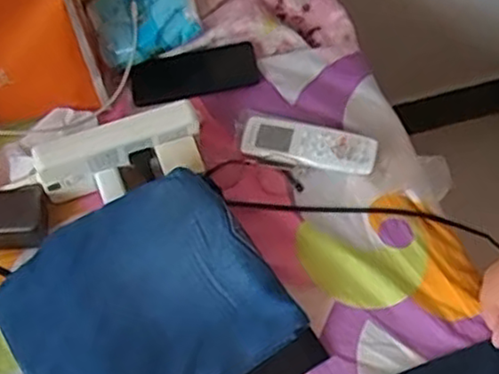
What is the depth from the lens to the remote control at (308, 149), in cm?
82.7
